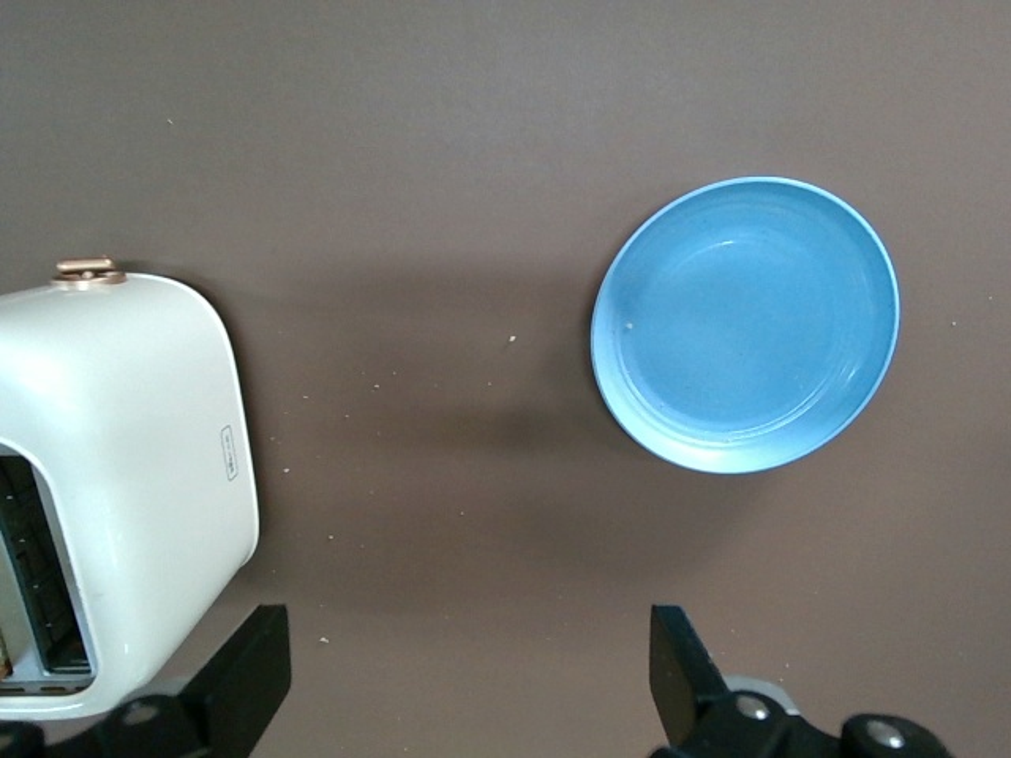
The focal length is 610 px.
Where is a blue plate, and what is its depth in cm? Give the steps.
Location: (746, 327)
Opposite edges: (604, 395), (887, 254)
Apparent size = √((887 − 604)² + (395 − 254)²) = 316 px
Physical size ≈ 19.7 cm
Depth = focal length × physical size / apparent size = 610 × 19.7 / 316 = 38.0 cm
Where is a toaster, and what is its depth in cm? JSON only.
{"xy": [128, 488], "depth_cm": 30.9}
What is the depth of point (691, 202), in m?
0.378
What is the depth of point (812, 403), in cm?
42.3
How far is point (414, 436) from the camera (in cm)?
45.2
